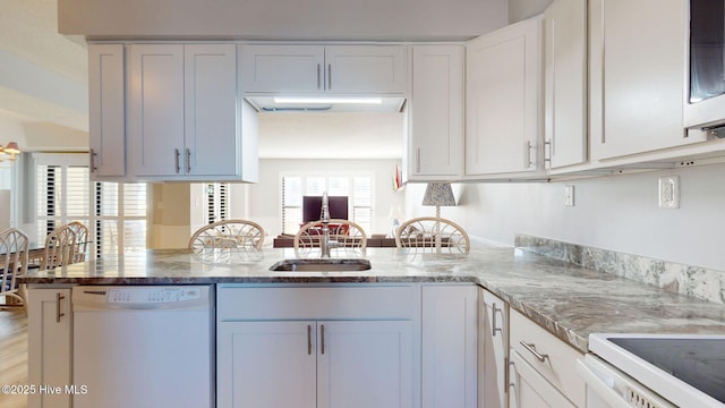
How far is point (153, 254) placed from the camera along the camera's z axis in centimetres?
228

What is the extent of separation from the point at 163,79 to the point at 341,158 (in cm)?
621

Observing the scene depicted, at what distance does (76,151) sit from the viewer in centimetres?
584

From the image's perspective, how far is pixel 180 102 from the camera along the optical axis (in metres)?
2.12

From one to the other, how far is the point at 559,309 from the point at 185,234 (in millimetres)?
4680

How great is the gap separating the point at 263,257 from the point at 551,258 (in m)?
1.72

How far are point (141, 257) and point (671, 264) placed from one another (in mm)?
2642

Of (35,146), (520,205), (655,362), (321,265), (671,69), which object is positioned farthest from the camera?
(35,146)

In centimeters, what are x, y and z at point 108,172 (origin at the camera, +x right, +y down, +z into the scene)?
(-155, -19, 212)

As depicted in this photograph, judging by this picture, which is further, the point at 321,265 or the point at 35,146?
the point at 35,146

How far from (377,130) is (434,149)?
3165mm

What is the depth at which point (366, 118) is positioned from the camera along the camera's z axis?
4.47 meters

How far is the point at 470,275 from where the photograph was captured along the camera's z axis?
163 centimetres

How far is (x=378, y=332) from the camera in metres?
1.61

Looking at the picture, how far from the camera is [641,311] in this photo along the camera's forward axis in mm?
1113

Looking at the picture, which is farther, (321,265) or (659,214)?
(321,265)

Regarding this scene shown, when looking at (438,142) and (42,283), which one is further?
(438,142)

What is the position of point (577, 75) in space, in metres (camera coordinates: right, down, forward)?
(0.90, -0.54, 1.47)

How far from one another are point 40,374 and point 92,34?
6.08ft

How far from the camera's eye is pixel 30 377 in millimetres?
1578

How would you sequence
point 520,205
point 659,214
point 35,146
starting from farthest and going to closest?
point 35,146
point 520,205
point 659,214

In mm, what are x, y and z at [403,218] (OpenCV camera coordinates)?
(998, 342, 8430)

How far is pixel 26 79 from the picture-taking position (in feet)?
10.8
